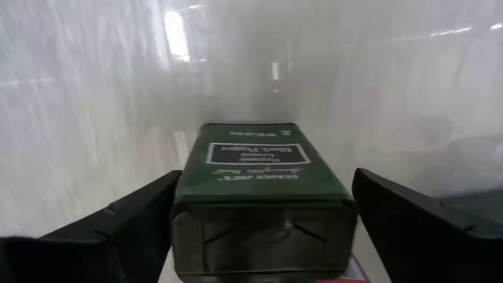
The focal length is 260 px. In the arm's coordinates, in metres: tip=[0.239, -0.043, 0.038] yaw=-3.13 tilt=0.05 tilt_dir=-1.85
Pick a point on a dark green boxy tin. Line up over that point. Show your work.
Dark green boxy tin: at (264, 215)
Spot straight below the gripper: (274, 184)
Gap right in the picture ≈ -0.007 m
Gap up in the picture ≈ 0.006 m, ignoring height (the point only appears below the landing spot because of the viewpoint)
Picture right, in the arm's axes = (cos(yaw), sin(yaw)) = (cos(-3.13), sin(-3.13)) = (-1.000, -0.012)
Picture up, in the arm's axes = (-sin(yaw), cos(yaw)) = (0.012, -1.000)
Move = gap right × picture right + gap up × picture up = -0.007 × (-1.000, -0.012) + 0.006 × (0.012, -1.000) = (0.007, -0.006) m
New position = tip + move = (0.239, -0.043) + (0.007, -0.006) = (0.246, -0.049) m
Length of the move = √(0.007² + (-0.006)²) = 0.009 m
Lined up before moving (within 0.02 m)? 0.009 < 0.02, so yes
